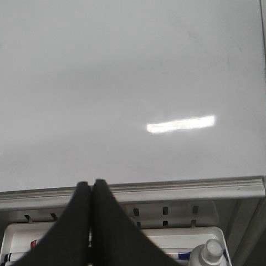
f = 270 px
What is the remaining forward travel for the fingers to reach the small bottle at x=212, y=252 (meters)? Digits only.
0.114
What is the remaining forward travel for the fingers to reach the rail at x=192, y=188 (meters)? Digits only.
0.121
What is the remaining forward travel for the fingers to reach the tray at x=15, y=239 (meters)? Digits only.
0.243
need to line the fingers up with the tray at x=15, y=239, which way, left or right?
left
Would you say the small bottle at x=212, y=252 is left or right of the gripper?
right
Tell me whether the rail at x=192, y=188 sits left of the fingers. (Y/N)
N
